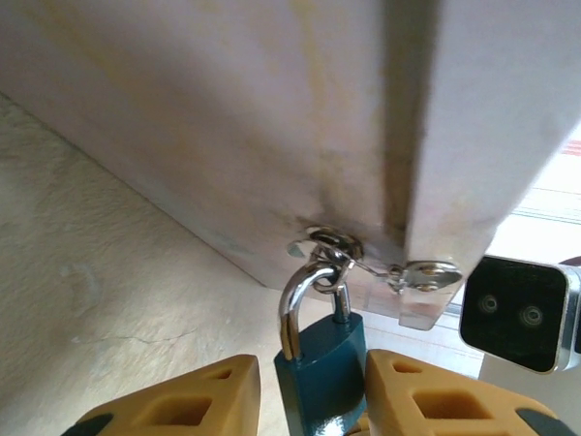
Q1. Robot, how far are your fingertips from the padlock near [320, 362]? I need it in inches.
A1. 0.3 inches

